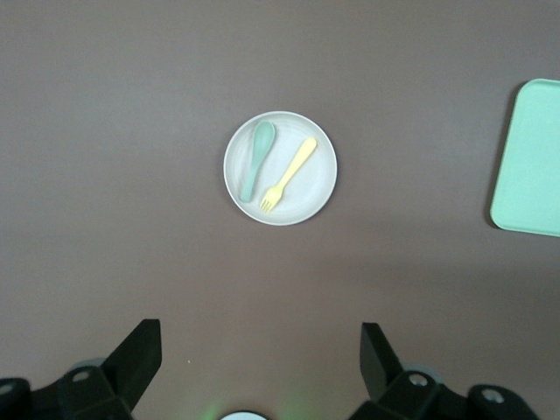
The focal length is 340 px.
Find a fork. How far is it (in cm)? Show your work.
Location: (273, 196)
Edge pixels: (262, 210), (314, 139)
Size in the image = √((314 − 262)² + (210 − 139)²) = 88 px
Physical size ≈ 15.9 cm
Depth = focal length × physical size / size in the image = 340 × 15.9 / 88 = 61.4 cm
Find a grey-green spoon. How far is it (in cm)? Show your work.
Location: (263, 137)
Edge pixels: (250, 199), (267, 121)
Size in the image = √((267 − 250)² + (199 − 121)²) = 80 px
Physical size ≈ 14.2 cm
Depth = focal length × physical size / size in the image = 340 × 14.2 / 80 = 60.4 cm
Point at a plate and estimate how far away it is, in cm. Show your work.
Location: (308, 192)
Edge pixels: (280, 111), (280, 225)
Size in the image = 225 − 111 = 114 px
Physical size ≈ 20.3 cm
Depth = focal length × physical size / size in the image = 340 × 20.3 / 114 = 60.5 cm
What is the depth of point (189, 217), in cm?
63.8
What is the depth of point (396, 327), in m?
0.663
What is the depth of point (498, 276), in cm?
64.4
